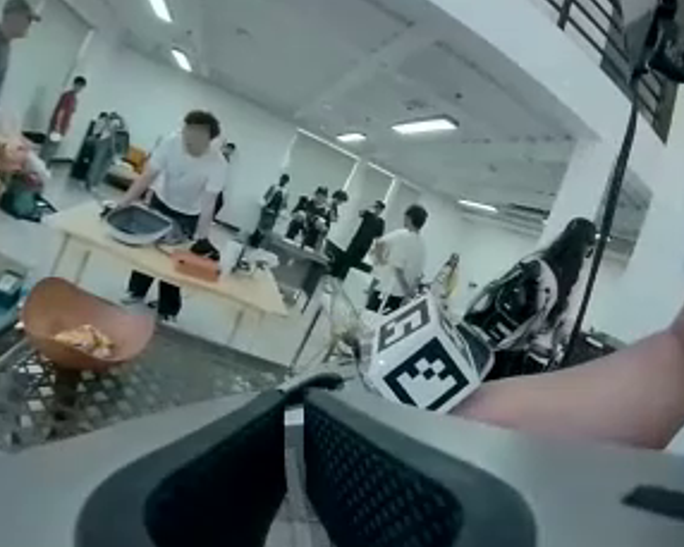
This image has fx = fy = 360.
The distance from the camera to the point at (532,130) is 11.1 feet.
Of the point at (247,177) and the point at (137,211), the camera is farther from the point at (247,177).
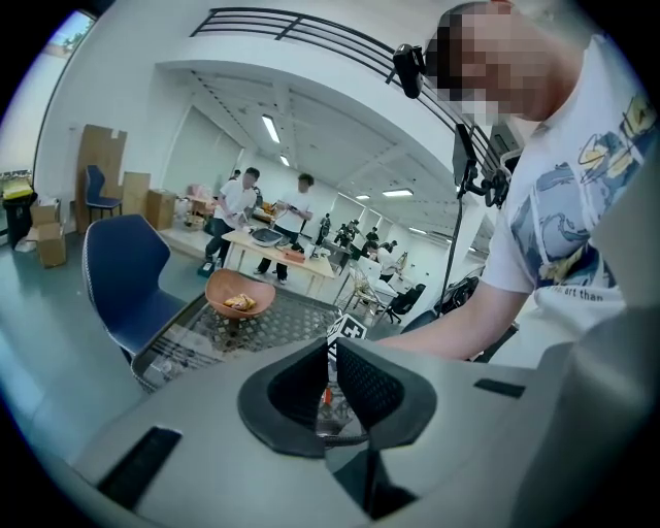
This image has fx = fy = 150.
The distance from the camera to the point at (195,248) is 6.8 feet.
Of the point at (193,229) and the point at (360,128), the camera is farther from the point at (193,229).
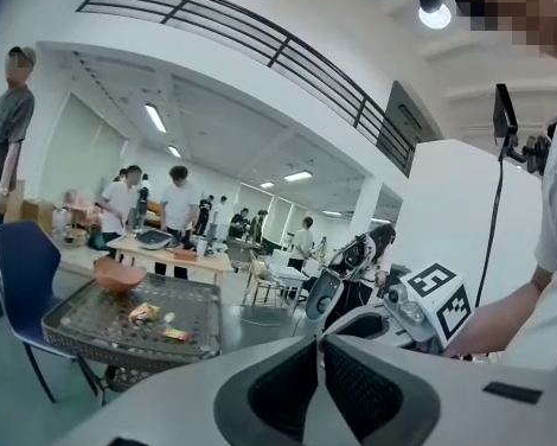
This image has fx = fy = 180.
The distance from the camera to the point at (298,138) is 10.1 feet.
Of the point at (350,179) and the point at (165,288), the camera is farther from the point at (350,179).
